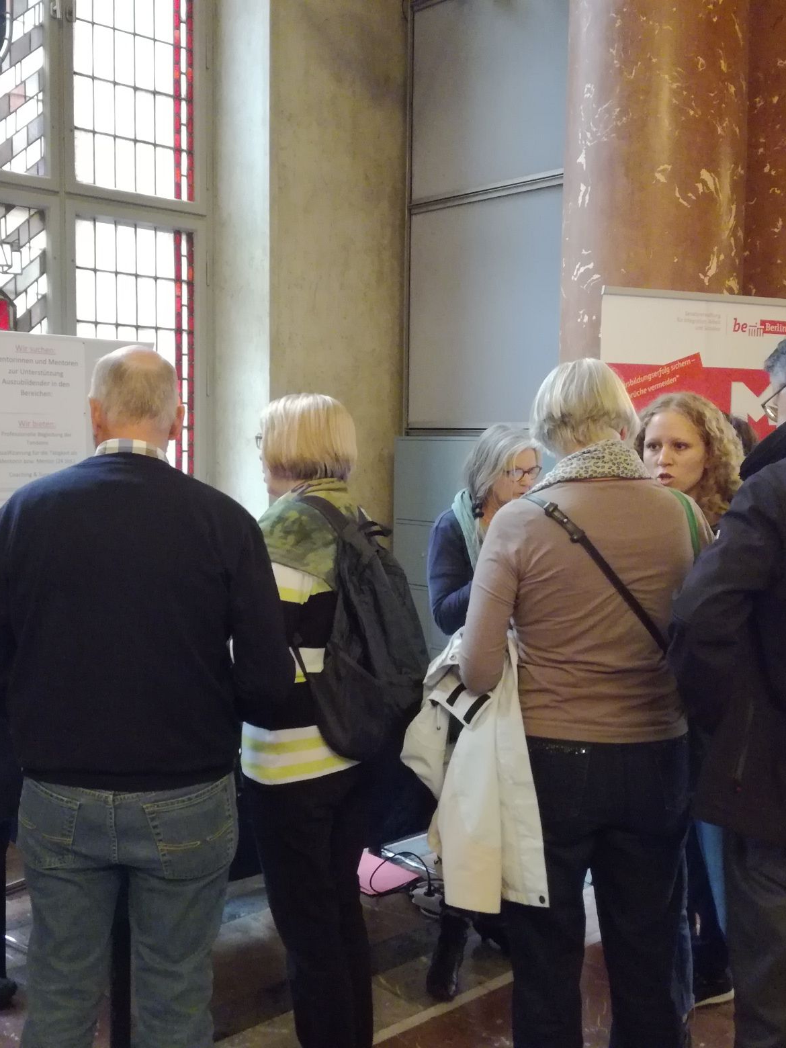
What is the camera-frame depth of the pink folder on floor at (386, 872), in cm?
374.8
